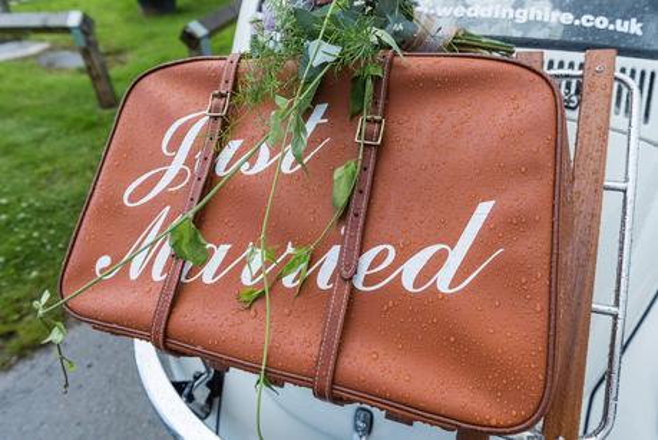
Could a parallel gripper set to 0.4 inches close around the suitcase leather strap seen at x=353, y=235?
Answer:
No.
What's the overall length of the suitcase leather strap seen at x=353, y=235?
Answer:
Around 16.1 inches.
Tell me the distance from the camera to the green leaf seen at x=298, y=138.
Answer:
Around 44.1 inches.
How far from the camera would you say the flower stem seen at x=161, y=234 is?
Answer:
Around 46.0 inches.
Can you estimate how long the brown leather suitcase is?
Answer:
Around 22.0 inches.
Longest visible extent of the green leaf seen at x=298, y=138?
Answer:
Around 2.6 inches.
